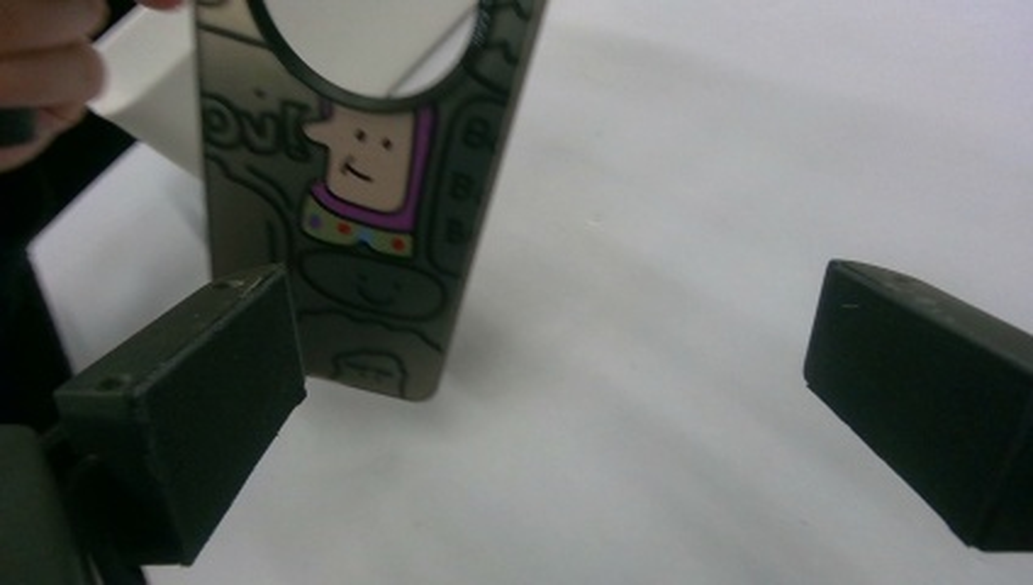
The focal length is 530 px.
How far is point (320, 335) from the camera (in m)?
0.181
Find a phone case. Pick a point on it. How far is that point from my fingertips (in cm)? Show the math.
Where the fingertips would meet: pixel (557, 323), depth ≈ 11.2 cm
Phone case: pixel (349, 176), depth ≈ 14.8 cm
Forward = object depth − fingertip depth = 14.8 − 11.2 = 3.6 cm
Right of the fingertips ≈ -5.5 cm
Down from the fingertips ≈ -3.9 cm
Distance = √(forward² + right² + down²) = √(3.6² + (-5.5)² + (-3.9)²) = 7.6 cm
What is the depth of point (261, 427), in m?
0.079
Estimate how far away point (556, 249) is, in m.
0.231
